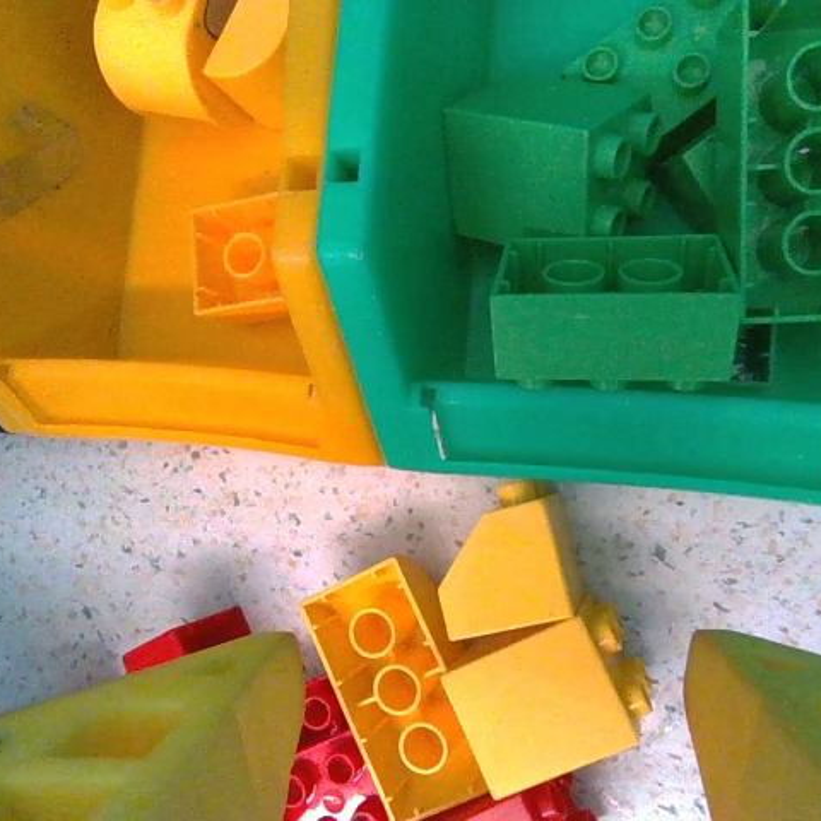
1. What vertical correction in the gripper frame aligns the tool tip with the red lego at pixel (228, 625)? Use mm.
down: 73
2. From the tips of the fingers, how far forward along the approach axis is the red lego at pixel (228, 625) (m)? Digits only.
0.084
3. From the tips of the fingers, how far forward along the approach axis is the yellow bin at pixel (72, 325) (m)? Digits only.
0.128
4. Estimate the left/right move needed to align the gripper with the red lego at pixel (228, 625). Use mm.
left: 79
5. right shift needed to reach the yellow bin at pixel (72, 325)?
no
